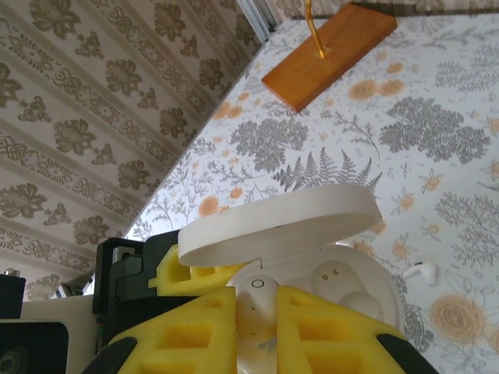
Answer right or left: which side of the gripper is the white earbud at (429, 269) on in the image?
Right.
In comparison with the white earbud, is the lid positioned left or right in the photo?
Left.
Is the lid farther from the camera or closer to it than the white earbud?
Closer.
